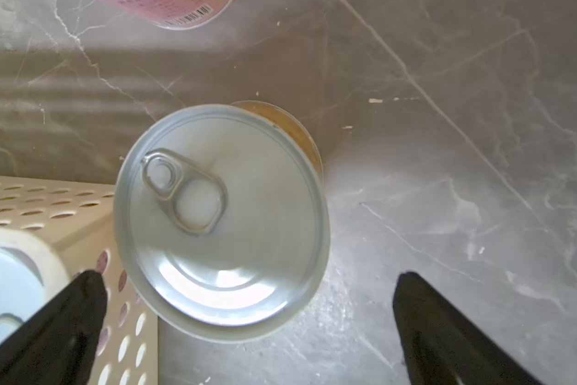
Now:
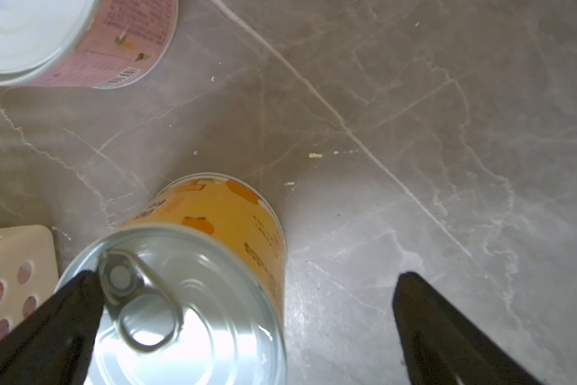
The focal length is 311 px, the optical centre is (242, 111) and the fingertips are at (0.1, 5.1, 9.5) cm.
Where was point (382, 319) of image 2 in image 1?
[433, 265]
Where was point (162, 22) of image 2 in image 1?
out of view
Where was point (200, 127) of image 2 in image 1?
[263, 69]
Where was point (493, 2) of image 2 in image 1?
out of view
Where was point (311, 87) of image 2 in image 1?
[376, 34]
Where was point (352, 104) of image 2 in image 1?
[416, 51]
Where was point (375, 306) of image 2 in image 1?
[427, 252]
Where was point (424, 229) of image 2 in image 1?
[483, 180]
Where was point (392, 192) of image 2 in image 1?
[451, 140]
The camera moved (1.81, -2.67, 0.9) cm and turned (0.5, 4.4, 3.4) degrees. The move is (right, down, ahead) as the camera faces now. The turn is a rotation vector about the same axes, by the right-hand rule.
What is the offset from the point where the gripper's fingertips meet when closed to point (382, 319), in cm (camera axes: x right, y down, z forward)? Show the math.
In image 1: (433, 265)
Lens distortion: small
With the camera's turn undone = (433, 265) rotated by (-0.5, -4.4, -3.4) degrees = (411, 251)
Disparity in y = 251 − 319 = -68 px
Pixels from centre = 251 − 111 = 140 px
Depth = (focal length × move down − pixels from centre × move ahead) ÷ disparity = (311 × (-2.67) − 140 × 0.9) ÷ (-68) = (-830.37 − 126) ÷ (-68) = -956.37 ÷ (-68) = 14.1 cm
Right of the camera ≈ 6.4 cm
Down from the camera ≈ 8.8 cm
From the fingertips = (right, down, depth) − fingertips = (6.4, 8.8, 14.1) − (0.1, 5.1, 9.5) = (6.3, 3.7, 4.6) cm
Between the fingers? no
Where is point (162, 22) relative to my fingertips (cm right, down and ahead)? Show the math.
In image 1: out of view, so can't triangulate
Estimated depth ≈ 13.9 cm
Right of the camera ≈ -3.6 cm
Down from the camera ≈ -3.7 cm
From the fingertips = (right, down, depth) − fingertips = (-3.6, -3.7, 13.9) − (0.1, 5.1, 9.5) = (-3.7, -8.8, 4.4) cm
Between the fingers? no
